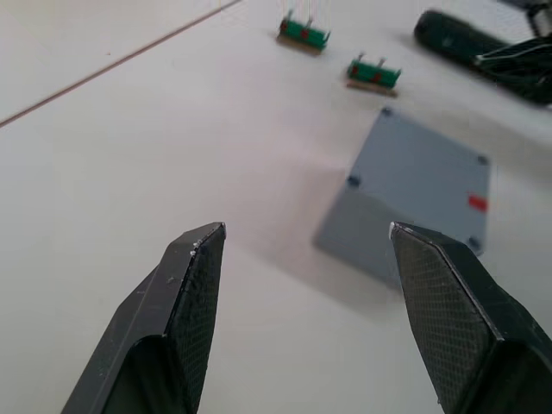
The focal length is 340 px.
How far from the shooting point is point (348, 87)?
29.9 centimetres

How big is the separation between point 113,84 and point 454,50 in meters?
0.352

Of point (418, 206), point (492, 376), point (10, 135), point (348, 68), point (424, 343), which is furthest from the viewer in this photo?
point (348, 68)

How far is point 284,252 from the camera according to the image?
19.1 centimetres

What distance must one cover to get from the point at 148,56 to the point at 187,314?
25.7cm

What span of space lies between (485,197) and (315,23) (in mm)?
266

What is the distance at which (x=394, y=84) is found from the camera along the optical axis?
12.25 inches

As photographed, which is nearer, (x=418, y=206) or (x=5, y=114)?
(x=418, y=206)

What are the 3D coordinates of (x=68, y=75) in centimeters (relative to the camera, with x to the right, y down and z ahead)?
(-14.5, -9.1, 23.4)

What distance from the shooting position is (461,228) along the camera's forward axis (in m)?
0.155

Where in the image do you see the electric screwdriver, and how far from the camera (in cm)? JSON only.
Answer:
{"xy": [454, 44], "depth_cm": 37.2}

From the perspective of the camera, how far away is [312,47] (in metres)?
0.323

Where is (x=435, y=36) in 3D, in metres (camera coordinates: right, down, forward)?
(0.176, -0.188, 0.375)

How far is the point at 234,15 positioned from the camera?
0.328 meters

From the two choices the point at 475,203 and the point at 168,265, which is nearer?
the point at 168,265

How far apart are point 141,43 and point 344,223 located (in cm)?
22.2

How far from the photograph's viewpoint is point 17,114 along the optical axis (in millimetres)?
207

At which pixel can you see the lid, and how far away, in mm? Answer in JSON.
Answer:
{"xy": [423, 172], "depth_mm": 172}

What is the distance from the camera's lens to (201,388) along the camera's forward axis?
2.84 inches
